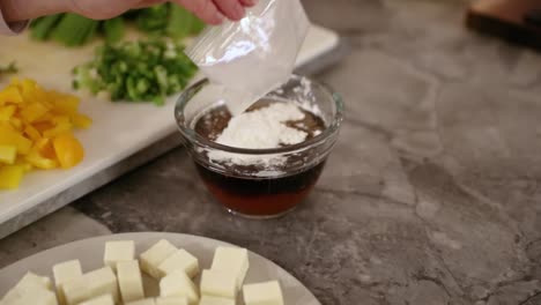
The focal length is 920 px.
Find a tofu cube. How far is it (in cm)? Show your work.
Location: (231, 262)
Endpoints: (216, 250), (245, 273)
Span in the image = sqrt((245 - 216)^2 + (273 - 250)^2) = 37 px
Real span: about 2.1 cm
Distance from the camera = focal length * real span / span in the image = 920 * 2.1 / 37 = 52.2 cm
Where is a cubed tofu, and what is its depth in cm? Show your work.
Location: (179, 263)
Endpoints: (158, 266), (198, 262)
Span in the image = sqrt((198 - 158)^2 + (266 - 262)^2) = 40 px
Real span: about 2.2 cm
Distance from the camera = focal length * real span / span in the image = 920 * 2.2 / 40 = 50.6 cm
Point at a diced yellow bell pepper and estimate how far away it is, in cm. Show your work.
Location: (68, 150)
Endpoints: (61, 135), (74, 165)
Span in the image = sqrt((74 - 61)^2 + (165 - 135)^2) = 33 px
Real span: about 2.1 cm
Distance from the camera = focal length * real span / span in the image = 920 * 2.1 / 33 = 58.5 cm
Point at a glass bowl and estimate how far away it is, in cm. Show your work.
Location: (260, 165)
Endpoints: (192, 157), (335, 141)
Span in the image = sqrt((335 - 192)^2 + (157 - 141)^2) = 144 px
Real span: about 8.9 cm
Distance from the camera = focal length * real span / span in the image = 920 * 8.9 / 144 = 56.9 cm
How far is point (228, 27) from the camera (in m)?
0.571
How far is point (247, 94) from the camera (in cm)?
57.3
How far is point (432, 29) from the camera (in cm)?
85.8
